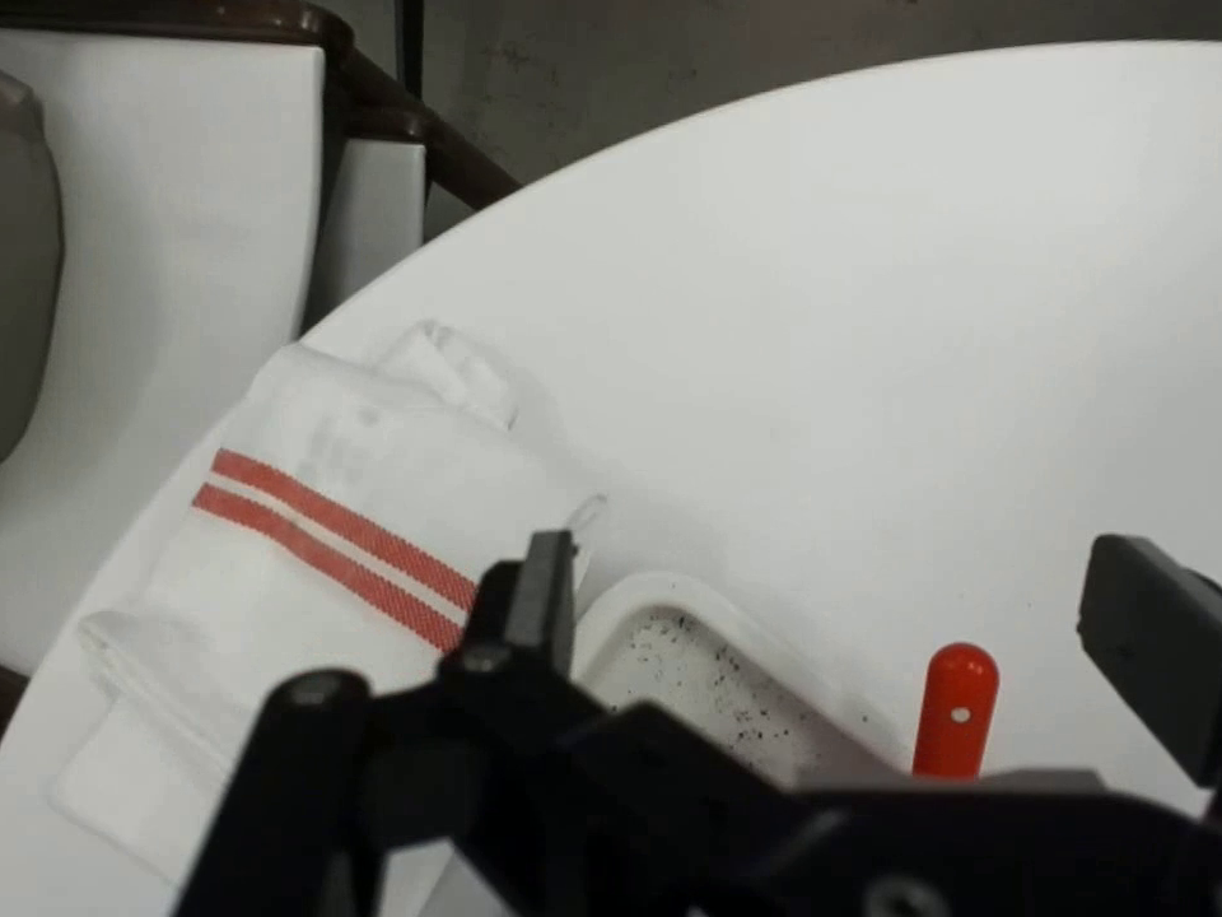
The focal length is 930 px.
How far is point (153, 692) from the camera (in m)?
0.314
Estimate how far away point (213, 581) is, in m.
0.332
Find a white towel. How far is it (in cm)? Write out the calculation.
Position in the image: (373, 494)
Endpoints: (116, 701), (515, 400)
Span in the image = √((515 - 116)² + (701 - 400)²) = 500 px
Real span ≈ 17.2 cm
Distance from the camera = focal length · real span / span in the image = 930 · 17.2 / 500 = 32.0 cm
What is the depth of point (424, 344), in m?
0.345
